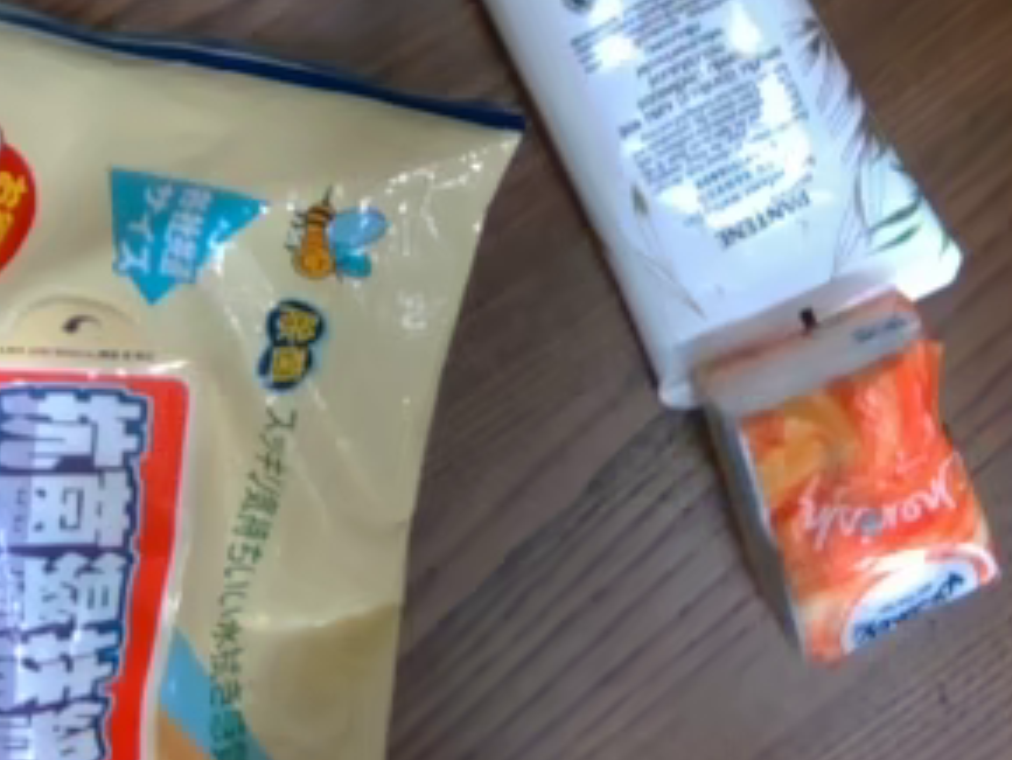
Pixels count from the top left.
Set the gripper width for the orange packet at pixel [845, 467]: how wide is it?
That'd be about 0.049 m.
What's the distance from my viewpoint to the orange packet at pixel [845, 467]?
0.245 m or so.
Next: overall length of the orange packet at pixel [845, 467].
I'd guess 0.071 m.
